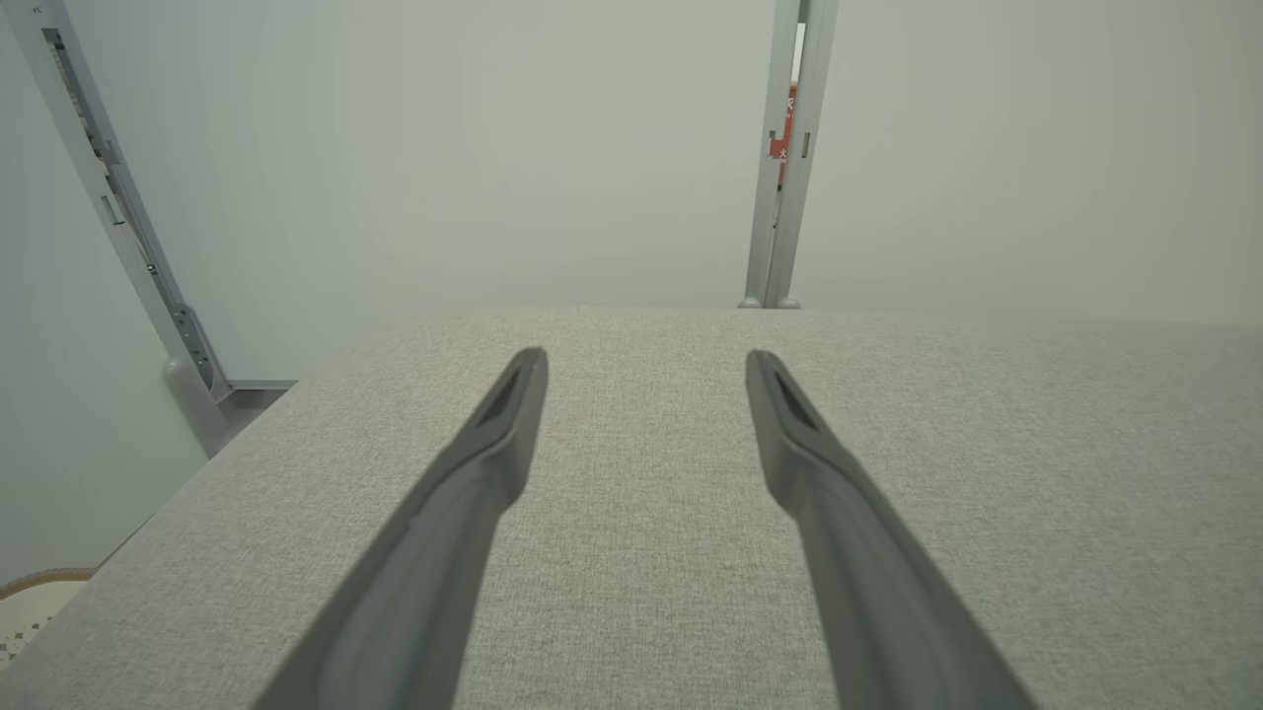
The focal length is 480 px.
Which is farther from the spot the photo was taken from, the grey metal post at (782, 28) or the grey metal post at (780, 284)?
The grey metal post at (780, 284).

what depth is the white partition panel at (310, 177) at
71.0 centimeters.

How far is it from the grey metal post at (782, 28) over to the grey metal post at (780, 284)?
36.4 centimeters.

